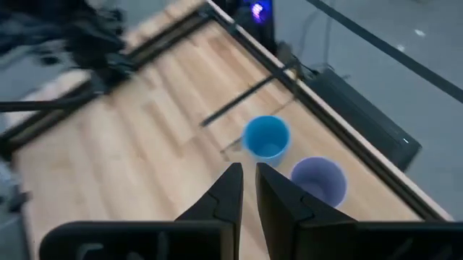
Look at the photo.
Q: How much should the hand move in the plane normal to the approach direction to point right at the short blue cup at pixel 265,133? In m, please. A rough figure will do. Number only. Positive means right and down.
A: (0.06, 0.10)
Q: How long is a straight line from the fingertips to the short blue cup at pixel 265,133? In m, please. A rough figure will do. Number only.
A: 0.34
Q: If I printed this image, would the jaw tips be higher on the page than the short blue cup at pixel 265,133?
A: no
